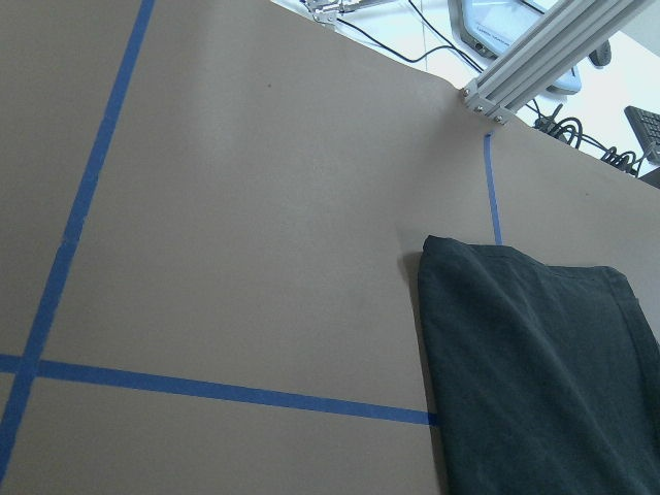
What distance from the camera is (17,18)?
0.360 m

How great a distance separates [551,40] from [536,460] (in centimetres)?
41.5

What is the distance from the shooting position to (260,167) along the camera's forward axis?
0.412m

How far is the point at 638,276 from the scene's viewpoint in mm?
635

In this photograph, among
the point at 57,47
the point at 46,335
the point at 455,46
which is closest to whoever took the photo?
the point at 46,335

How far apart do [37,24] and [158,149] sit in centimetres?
13.2

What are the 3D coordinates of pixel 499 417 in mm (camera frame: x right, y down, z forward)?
(146, 144, 413)

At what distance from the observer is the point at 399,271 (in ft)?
1.443

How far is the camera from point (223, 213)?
1.237 feet

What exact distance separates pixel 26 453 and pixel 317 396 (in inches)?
7.16

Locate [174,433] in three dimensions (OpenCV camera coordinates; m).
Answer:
(-0.097, 0.114, 0.299)

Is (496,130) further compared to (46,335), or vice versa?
(496,130)

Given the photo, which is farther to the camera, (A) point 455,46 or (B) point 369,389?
(A) point 455,46

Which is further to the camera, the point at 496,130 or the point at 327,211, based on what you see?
the point at 496,130

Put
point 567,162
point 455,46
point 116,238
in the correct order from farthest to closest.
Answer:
point 455,46
point 567,162
point 116,238

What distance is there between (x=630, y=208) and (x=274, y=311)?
59.5 centimetres

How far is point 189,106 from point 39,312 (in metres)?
0.202

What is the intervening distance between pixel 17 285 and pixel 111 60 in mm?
198

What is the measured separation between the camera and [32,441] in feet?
0.866

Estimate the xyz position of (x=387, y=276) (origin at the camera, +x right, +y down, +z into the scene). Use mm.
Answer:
(51, 24, 430)

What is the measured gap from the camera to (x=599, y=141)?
0.957m

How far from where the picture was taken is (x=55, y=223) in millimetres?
315

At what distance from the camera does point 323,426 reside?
1.136 feet
